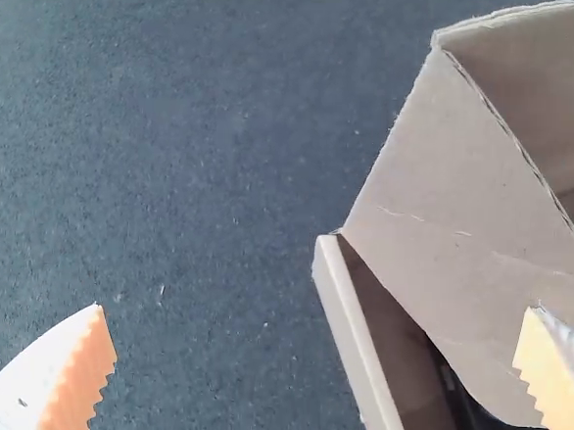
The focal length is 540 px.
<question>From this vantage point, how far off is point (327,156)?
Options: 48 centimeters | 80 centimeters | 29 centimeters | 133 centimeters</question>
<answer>29 centimeters</answer>
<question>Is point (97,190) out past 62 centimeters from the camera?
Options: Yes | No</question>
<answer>No</answer>
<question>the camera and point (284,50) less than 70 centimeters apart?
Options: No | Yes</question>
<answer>Yes</answer>
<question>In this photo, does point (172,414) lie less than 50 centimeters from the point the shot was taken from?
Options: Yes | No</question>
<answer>Yes</answer>
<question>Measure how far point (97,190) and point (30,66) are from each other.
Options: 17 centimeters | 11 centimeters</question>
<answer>11 centimeters</answer>
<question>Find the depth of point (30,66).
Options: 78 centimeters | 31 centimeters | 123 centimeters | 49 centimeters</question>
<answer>31 centimeters</answer>
